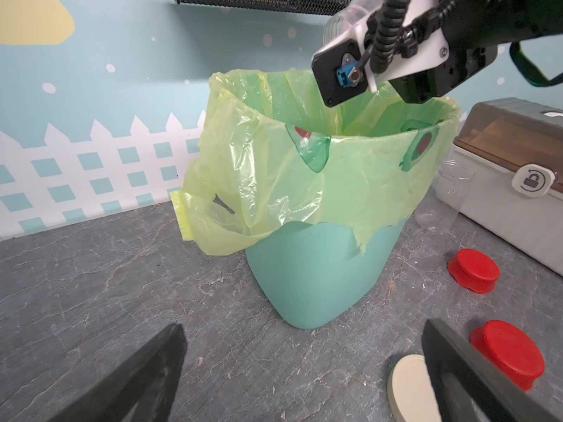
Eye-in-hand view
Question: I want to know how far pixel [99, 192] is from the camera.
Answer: about 49.9 centimeters

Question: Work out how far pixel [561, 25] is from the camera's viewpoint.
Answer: about 10.7 centimeters

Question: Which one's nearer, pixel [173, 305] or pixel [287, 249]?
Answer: pixel [287, 249]

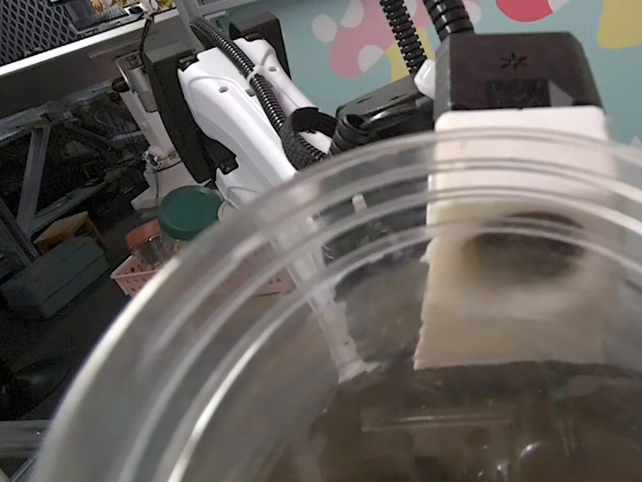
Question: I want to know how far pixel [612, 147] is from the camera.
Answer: about 6.0 centimeters

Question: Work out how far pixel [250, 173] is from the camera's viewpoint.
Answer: about 43.5 centimeters

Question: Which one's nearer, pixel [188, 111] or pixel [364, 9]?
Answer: pixel [188, 111]

